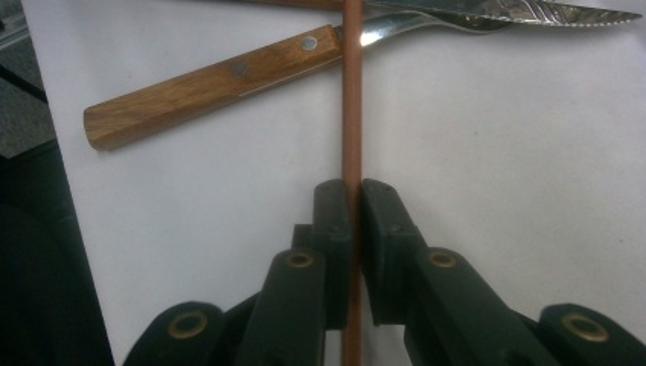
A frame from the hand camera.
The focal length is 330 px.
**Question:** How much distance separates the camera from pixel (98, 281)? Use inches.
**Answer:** Approximately 4.5 in

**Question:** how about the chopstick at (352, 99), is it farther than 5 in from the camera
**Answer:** No

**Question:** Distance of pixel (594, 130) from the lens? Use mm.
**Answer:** Approximately 115 mm

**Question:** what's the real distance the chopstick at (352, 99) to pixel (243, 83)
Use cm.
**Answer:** Approximately 4.1 cm

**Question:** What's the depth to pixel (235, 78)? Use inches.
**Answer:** Approximately 4.6 in

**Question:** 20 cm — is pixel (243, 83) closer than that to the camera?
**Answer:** Yes

